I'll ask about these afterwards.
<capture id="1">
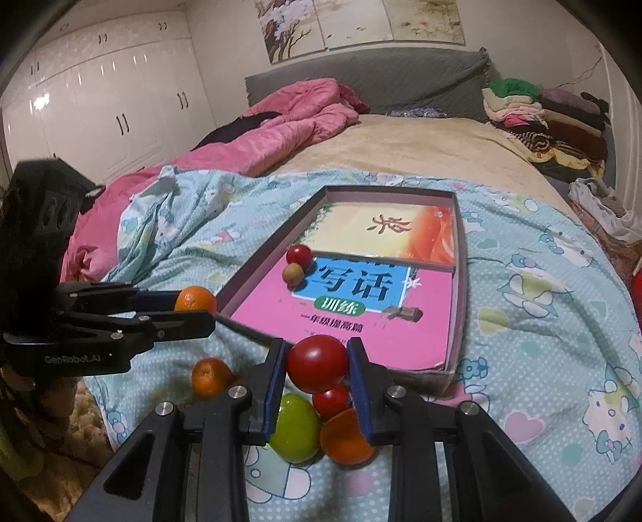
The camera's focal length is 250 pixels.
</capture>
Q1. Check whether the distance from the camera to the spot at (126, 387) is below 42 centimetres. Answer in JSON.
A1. {"result": true}

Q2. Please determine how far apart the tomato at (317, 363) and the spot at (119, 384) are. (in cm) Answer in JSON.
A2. {"result_cm": 27.6}

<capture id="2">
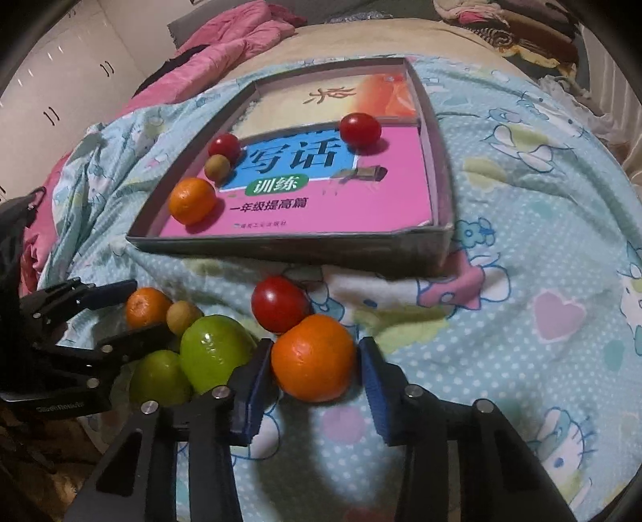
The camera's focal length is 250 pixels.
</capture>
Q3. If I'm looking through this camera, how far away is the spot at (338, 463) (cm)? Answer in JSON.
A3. {"result_cm": 8.8}

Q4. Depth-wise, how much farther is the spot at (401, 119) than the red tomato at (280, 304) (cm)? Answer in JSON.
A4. {"result_cm": 4.7}

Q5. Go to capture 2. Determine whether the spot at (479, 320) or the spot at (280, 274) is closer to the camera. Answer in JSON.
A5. {"result": "spot at (479, 320)"}

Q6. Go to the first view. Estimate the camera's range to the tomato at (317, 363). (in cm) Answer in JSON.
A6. {"result_cm": 10.7}

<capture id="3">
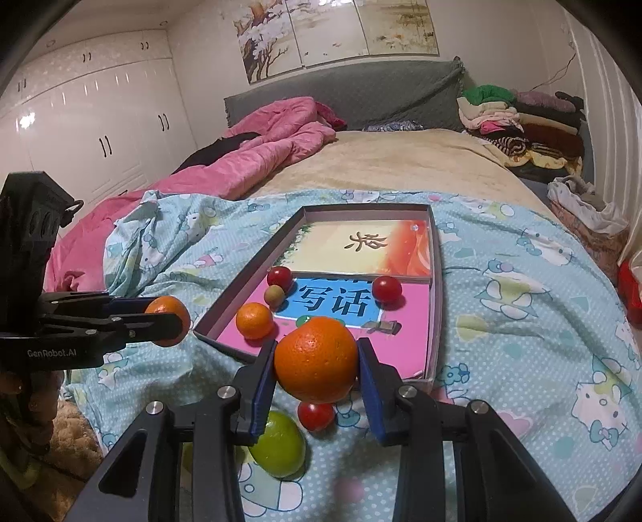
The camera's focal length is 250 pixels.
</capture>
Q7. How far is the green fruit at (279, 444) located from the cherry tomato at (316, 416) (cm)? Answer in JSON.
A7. {"result_cm": 3.5}

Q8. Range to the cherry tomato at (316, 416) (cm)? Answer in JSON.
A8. {"result_cm": 16.4}

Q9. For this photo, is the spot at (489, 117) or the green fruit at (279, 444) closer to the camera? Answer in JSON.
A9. {"result": "green fruit at (279, 444)"}

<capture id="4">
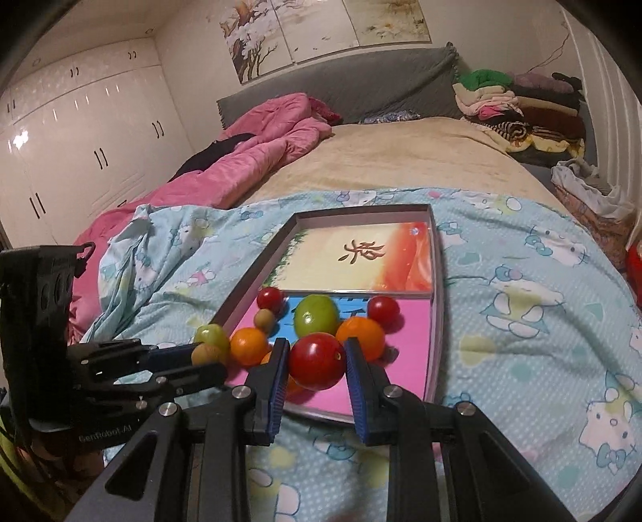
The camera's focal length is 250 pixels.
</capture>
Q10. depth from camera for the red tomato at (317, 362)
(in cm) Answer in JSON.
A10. {"result_cm": 10.6}

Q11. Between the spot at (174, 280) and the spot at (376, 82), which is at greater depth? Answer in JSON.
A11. {"result": "spot at (376, 82)"}

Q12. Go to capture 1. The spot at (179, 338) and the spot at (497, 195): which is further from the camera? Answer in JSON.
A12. {"result": "spot at (497, 195)"}

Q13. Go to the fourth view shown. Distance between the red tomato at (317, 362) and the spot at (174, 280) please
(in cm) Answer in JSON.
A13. {"result_cm": 40.3}

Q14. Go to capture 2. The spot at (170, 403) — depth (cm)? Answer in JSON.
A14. {"result_cm": 11.6}

